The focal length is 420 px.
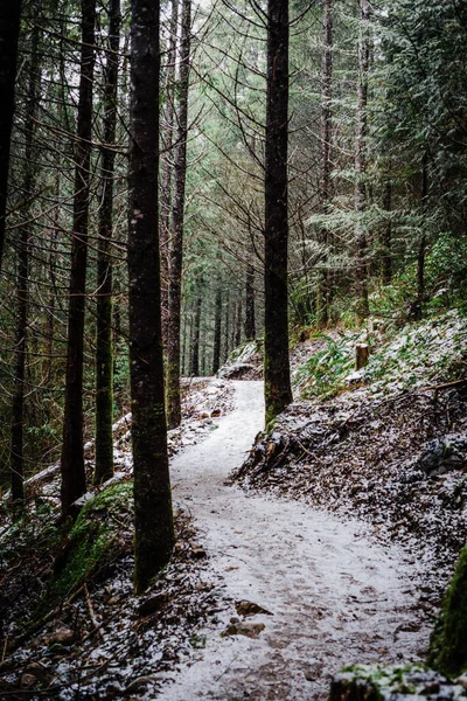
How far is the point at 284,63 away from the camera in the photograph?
24.2 ft

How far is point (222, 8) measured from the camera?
16797 mm

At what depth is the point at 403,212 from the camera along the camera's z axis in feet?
30.7

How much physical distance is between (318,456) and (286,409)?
1.42 m

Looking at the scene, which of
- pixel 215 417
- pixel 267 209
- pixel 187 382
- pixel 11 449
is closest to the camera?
pixel 267 209

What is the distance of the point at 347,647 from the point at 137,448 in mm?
2290

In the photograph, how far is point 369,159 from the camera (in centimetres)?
1193

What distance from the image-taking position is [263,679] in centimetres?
236

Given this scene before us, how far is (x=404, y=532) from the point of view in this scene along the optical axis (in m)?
4.13

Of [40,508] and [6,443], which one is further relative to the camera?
[6,443]

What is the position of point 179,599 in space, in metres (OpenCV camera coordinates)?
(-0.44, 2.01, 3.39)

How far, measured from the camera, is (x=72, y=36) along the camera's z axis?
6.32 meters

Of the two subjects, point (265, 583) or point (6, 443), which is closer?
point (265, 583)

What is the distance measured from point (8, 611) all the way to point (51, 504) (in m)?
2.92

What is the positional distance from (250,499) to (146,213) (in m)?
4.24

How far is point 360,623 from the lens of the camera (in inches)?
111

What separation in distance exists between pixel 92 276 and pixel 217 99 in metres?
10.9

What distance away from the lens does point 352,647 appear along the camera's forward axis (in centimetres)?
255

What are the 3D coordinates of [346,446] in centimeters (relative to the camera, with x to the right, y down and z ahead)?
(166, 142, 618)

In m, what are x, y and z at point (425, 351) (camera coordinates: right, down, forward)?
(3.15, 0.01, 6.91)

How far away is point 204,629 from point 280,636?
0.56 metres

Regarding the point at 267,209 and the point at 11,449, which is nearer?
the point at 267,209

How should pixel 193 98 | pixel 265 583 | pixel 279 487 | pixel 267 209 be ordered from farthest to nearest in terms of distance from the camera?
pixel 193 98 → pixel 267 209 → pixel 279 487 → pixel 265 583
